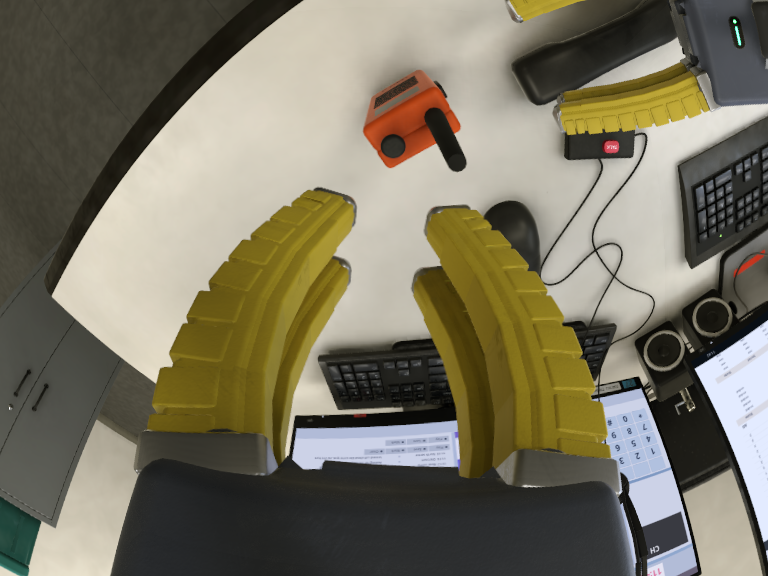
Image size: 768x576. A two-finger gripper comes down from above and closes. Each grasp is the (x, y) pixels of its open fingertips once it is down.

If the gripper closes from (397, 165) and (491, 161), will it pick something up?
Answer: Yes

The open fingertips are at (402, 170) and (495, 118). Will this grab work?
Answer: Yes

